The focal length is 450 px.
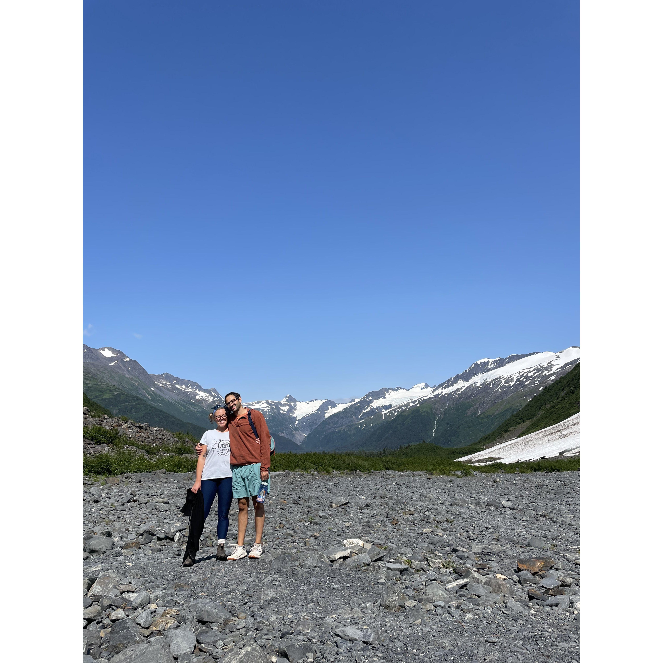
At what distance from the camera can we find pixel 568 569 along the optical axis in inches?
327

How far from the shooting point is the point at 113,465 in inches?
949

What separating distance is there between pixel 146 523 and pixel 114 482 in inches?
362

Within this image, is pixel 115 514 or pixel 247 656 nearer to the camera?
pixel 247 656

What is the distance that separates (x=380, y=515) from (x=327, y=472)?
702 inches

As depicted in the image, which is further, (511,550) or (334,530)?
(334,530)

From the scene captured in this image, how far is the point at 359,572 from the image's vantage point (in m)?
8.04

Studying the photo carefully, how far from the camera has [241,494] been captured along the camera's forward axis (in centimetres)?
880

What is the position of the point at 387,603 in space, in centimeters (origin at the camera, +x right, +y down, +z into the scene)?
(80, 389, 639)

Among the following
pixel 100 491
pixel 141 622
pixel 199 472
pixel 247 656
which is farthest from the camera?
pixel 100 491

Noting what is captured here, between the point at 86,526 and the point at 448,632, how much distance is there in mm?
10293

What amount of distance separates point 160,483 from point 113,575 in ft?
44.4

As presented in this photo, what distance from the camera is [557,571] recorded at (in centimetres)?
804

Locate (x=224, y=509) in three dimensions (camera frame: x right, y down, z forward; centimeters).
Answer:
(-212, 353, 885)

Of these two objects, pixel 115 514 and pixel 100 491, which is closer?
pixel 115 514

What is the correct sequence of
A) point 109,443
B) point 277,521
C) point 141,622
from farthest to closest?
point 109,443 > point 277,521 > point 141,622

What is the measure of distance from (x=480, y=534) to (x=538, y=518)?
3539 millimetres

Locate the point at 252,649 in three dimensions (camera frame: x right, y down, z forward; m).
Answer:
(-0.89, 3.58, 5.03)

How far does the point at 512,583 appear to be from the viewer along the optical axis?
7.58 meters

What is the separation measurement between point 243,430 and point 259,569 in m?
2.50

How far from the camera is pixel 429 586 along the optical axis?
7.04 m

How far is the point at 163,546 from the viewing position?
32.8 feet

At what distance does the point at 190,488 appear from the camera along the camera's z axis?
28.9ft
